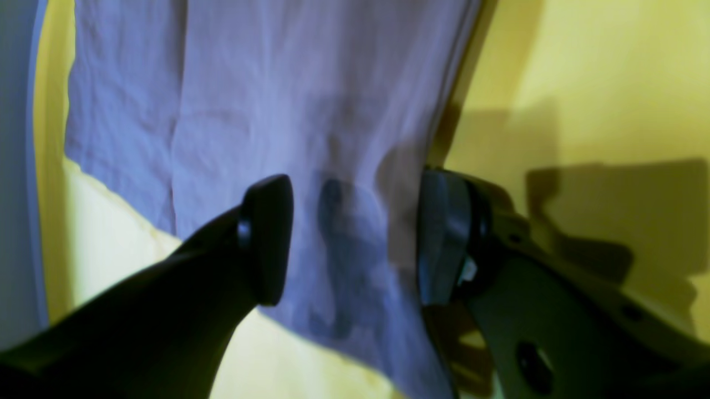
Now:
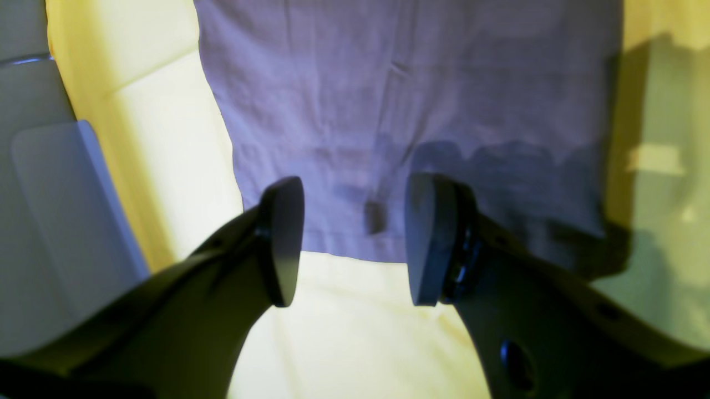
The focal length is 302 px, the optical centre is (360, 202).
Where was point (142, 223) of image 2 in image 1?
out of view
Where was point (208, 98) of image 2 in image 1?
out of view
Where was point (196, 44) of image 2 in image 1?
out of view
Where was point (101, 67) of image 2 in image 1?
out of view
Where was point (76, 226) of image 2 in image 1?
out of view
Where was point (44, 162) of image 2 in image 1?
out of view
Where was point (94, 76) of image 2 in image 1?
out of view
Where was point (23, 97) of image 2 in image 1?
out of view
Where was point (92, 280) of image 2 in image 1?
out of view
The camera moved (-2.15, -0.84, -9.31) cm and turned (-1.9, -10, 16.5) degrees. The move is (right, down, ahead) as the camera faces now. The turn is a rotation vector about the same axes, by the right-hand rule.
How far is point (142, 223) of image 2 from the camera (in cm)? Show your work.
Same point in image 1: out of view, so can't triangulate
Depth by eye ≈ 45.3 cm
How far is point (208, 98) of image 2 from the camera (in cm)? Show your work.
Same point in image 1: out of view, so can't triangulate
Depth by eye ≈ 27.5 cm
